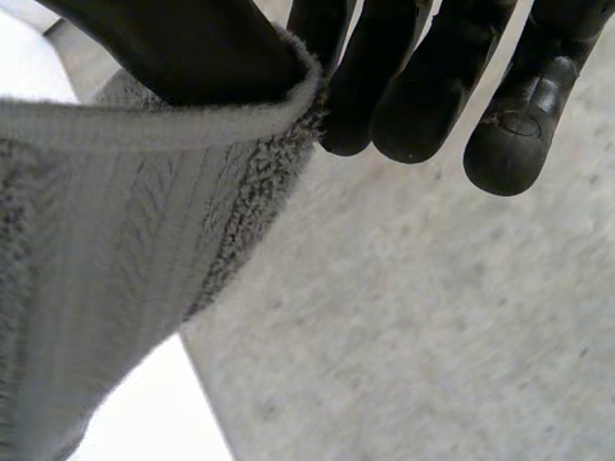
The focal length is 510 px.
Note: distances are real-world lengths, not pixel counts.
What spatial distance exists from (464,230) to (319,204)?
0.200 m

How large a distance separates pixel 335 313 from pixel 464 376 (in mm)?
177

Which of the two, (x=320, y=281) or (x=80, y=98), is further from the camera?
(x=80, y=98)

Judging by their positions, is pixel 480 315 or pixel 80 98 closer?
pixel 480 315

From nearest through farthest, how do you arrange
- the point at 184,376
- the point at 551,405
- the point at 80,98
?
the point at 551,405, the point at 184,376, the point at 80,98

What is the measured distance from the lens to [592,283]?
0.562 meters

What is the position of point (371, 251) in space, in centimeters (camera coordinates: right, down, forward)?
(8.5, 2.6, 66.6)

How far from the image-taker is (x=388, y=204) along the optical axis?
66.6cm

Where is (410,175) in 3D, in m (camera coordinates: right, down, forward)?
(0.136, -0.073, 0.660)

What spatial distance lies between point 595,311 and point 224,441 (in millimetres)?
494

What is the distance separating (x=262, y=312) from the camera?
71.2 cm

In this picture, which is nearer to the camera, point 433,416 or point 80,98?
point 433,416

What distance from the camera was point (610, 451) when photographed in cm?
53.4

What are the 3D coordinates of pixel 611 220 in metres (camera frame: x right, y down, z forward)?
(0.353, -0.011, 0.562)

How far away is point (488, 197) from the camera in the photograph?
2.031ft

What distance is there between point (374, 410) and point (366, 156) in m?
0.328

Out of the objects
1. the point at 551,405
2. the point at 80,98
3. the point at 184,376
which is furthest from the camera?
the point at 80,98

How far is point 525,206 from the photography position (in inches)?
23.66

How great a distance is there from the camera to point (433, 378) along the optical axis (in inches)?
24.16

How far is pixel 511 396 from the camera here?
579 mm

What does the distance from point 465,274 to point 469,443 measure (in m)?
0.195

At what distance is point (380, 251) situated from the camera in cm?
66.1

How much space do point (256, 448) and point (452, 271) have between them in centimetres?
34.6
